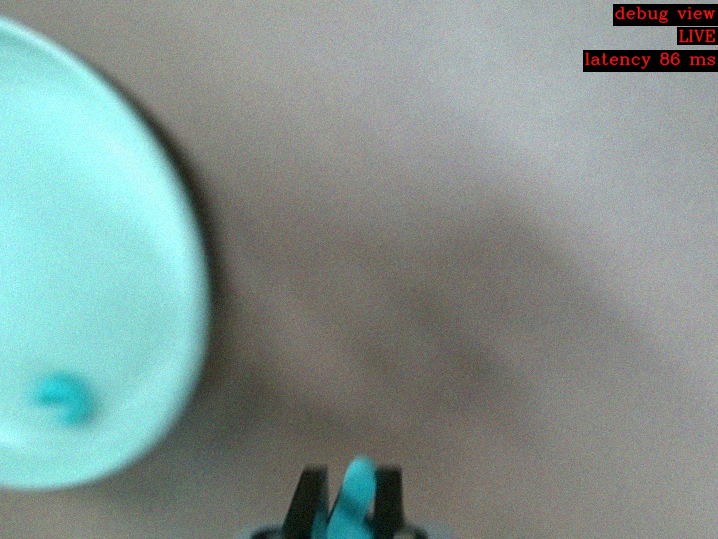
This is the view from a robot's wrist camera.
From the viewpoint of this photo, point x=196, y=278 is 20.4 cm away.
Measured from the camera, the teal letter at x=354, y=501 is 14.8 cm away.
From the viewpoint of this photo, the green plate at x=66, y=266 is 23.6 cm away.
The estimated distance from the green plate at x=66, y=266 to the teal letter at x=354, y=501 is 16.8 cm.
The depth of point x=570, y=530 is 21.4 cm.
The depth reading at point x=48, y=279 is 23.9 cm.
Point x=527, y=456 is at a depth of 21.2 cm.
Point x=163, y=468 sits 25.1 cm from the camera.
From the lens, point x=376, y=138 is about 20.1 cm away.
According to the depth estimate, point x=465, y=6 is 18.6 cm from the camera.
